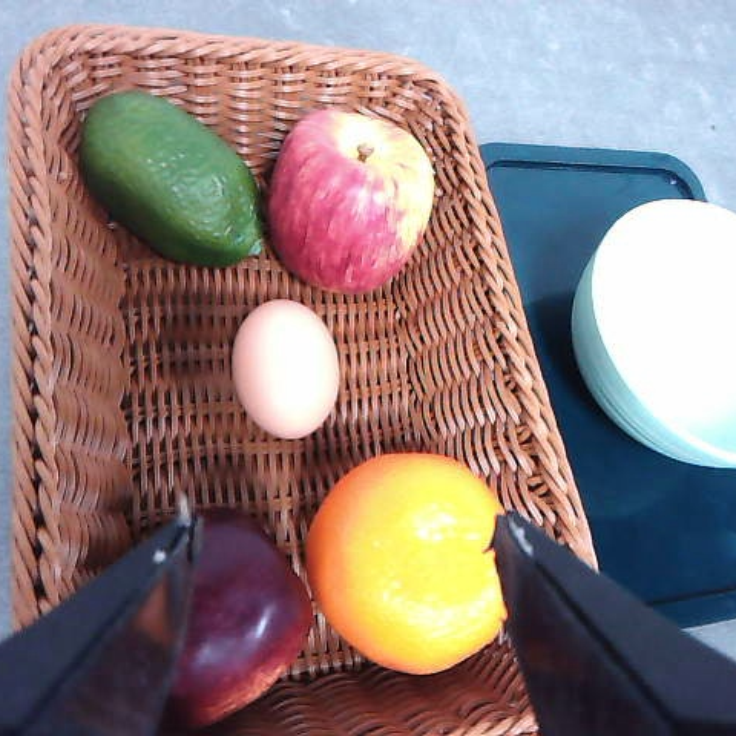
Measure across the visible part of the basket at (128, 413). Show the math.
True size ~ 23.2 cm
Edges: (241, 38), (301, 571)
Size in the image = sqrt((301 - 241)**2 + (571 - 38)**2) = 536 px
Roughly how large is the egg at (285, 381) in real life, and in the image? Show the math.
True size ~ 5.6 cm
Edges: (285, 301), (285, 437)
Size in the image = 437 - 301 = 136 px
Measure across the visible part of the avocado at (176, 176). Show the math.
True size ~ 5.3 cm
Edges: (135, 233), (211, 131)
Size in the image = sqrt((211 - 135)**2 + (233 - 131)**2) = 127 px
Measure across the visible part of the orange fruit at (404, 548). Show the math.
True size ~ 7.5 cm
Edges: (402, 454), (408, 671)
Size in the image = sqrt((408 - 402)**2 + (671 - 454)**2) = 217 px
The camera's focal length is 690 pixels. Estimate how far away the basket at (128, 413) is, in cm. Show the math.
Distance = focal length * true size / size in the image = 690 * 23.2 / 536 = 29.9 cm
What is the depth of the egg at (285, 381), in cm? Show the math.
Distance = focal length * true size / size in the image = 690 * 5.6 / 136 = 28.4 cm
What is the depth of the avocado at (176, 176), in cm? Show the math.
Distance = focal length * true size / size in the image = 690 * 5.3 / 127 = 28.8 cm
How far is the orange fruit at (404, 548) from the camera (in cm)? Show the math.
Distance = focal length * true size / size in the image = 690 * 7.5 / 217 = 23.8 cm
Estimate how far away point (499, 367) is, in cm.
29.6
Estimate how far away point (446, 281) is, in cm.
32.3
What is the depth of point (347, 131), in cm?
29.1
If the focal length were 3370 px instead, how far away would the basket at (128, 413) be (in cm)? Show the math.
Distance = focal length * true size / size in the image = 3370 * 23.2 / 536 = 145.9 cm
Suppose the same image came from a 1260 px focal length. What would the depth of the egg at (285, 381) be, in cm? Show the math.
Distance = focal length * true size / size in the image = 1260 * 5.6 / 136 = 51.9 cm
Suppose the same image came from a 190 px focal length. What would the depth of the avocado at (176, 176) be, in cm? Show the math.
Distance = focal length * true size / size in the image = 190 * 5.3 / 127 = 7.9 cm
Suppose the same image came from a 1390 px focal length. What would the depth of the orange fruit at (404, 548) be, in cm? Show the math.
Distance = focal length * true size / size in the image = 1390 * 7.5 / 217 = 48.0 cm
